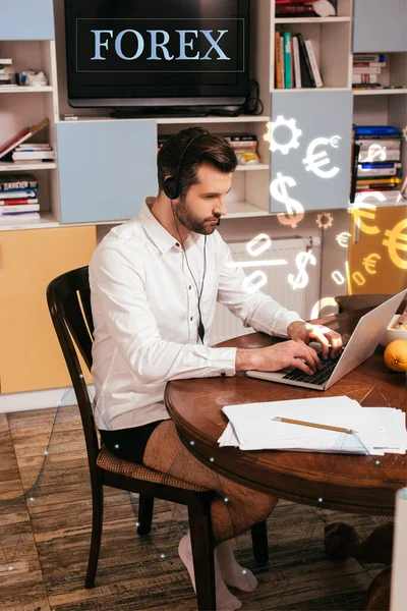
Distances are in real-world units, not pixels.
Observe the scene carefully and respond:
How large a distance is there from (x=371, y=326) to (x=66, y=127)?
177 centimetres

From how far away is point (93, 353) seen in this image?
185cm

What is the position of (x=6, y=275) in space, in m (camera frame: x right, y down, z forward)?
(-0.77, -0.12, 3.02)

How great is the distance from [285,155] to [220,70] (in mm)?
447

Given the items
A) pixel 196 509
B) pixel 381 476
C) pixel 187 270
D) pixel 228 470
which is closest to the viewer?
pixel 381 476

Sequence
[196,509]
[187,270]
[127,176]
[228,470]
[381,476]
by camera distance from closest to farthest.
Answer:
[381,476] < [228,470] < [196,509] < [187,270] < [127,176]

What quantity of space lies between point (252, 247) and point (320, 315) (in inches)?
21.8

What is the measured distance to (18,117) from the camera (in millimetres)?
3197

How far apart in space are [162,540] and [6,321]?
4.06ft

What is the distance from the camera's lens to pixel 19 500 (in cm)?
245

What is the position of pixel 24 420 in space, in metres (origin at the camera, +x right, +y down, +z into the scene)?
(-0.72, 0.46, 3.12)

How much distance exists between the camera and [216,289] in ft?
6.53

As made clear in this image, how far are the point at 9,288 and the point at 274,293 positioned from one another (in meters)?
1.26

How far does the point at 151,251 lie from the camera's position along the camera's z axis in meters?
1.80

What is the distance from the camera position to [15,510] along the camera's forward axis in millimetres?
2387

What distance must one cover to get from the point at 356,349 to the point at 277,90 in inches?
75.4

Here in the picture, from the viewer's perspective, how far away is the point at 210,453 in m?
1.32

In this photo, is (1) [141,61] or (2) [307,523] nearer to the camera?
(2) [307,523]

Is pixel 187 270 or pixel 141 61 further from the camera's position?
pixel 141 61

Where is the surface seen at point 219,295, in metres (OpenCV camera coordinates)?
(0.04, -0.03, 2.07)

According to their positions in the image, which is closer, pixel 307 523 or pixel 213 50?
pixel 307 523

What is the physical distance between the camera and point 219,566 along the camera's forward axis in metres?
1.44

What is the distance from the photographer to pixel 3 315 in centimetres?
304
